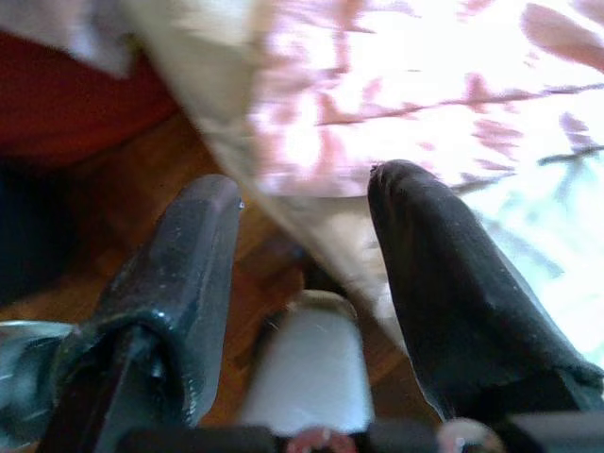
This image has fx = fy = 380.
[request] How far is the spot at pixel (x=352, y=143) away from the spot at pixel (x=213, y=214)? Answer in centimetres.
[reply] approx. 18.7cm
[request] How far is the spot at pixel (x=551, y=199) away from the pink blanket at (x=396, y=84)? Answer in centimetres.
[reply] approx. 13.6cm
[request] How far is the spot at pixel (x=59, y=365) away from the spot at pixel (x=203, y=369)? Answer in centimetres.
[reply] approx. 2.2cm
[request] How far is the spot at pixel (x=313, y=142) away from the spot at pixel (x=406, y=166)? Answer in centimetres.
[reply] approx. 16.9cm
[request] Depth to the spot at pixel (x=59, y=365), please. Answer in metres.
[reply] approx. 0.060m
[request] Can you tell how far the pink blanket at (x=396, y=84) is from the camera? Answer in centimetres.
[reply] approx. 23.5cm
